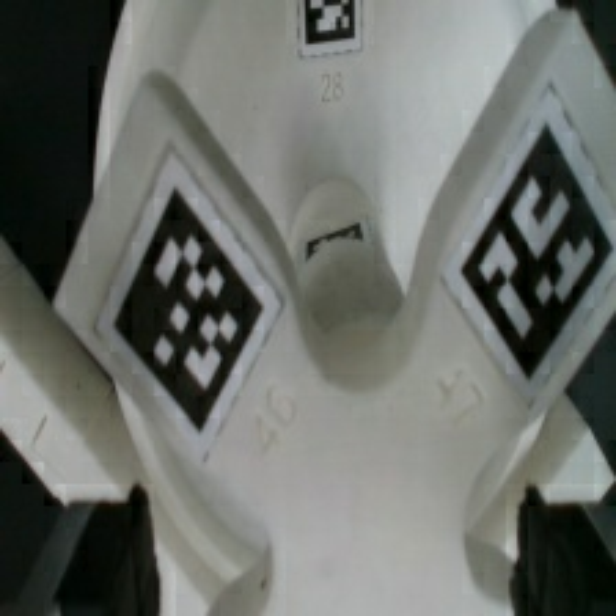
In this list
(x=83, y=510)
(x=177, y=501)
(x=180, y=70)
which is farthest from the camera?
(x=177, y=501)

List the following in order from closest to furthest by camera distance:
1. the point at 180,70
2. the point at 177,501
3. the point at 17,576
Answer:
the point at 180,70 < the point at 177,501 < the point at 17,576

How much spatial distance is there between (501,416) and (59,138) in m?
0.18

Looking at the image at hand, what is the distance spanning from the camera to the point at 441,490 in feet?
0.31

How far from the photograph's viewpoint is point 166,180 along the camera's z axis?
7.8 cm

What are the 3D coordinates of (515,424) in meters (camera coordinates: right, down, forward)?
(0.042, 0.014, 0.089)

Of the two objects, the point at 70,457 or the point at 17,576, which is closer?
the point at 70,457

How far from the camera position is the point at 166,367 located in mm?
85

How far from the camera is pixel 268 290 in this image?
0.270ft

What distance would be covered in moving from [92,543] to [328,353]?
47 mm

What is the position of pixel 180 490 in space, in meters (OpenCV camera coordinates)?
(-0.064, 0.051, 0.211)

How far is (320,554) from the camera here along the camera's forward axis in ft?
0.32

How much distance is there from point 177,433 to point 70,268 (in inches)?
1.04

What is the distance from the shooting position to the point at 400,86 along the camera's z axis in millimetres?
184

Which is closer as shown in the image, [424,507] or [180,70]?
[424,507]

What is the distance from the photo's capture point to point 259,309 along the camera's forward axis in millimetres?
83

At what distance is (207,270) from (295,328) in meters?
0.02

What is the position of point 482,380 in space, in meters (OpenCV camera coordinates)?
(0.034, 0.009, 0.087)

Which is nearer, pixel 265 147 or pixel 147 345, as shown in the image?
pixel 147 345

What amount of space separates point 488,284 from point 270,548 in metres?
0.06

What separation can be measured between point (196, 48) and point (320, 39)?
51mm

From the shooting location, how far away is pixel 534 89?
0.246 ft

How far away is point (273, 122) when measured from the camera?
0.19 metres
